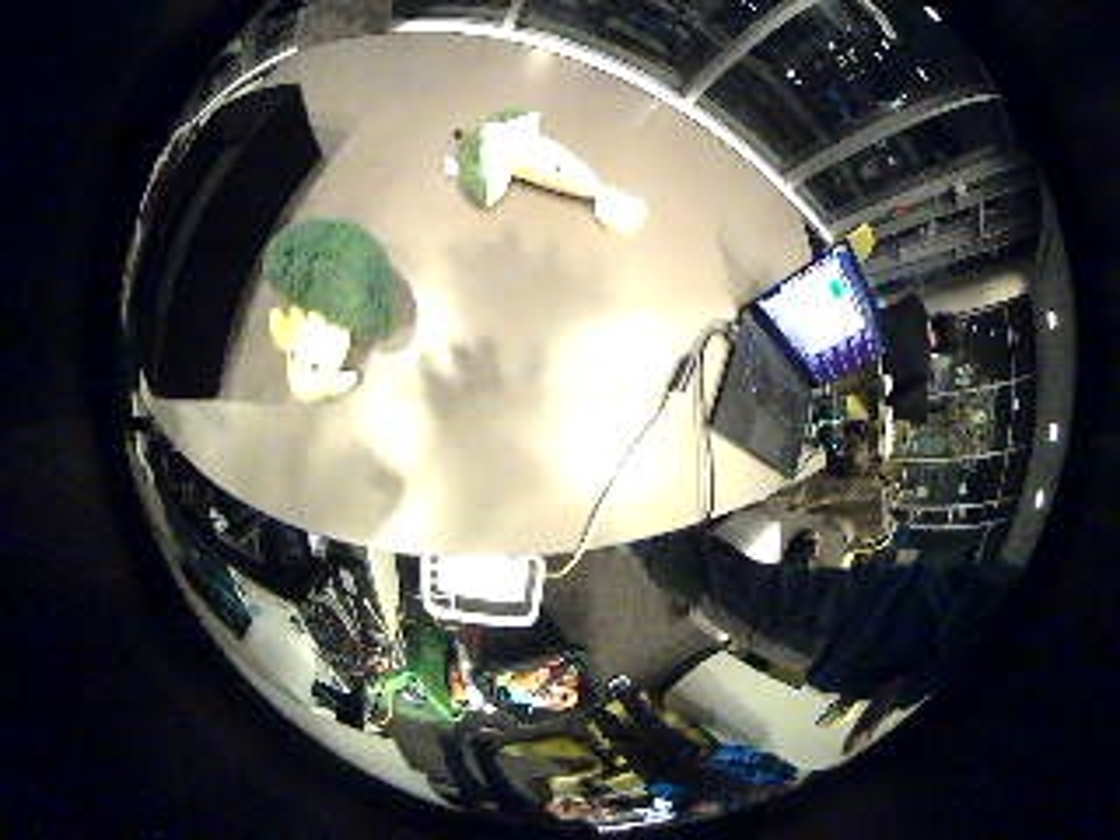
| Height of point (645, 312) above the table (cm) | 0 |
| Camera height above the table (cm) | 30 |
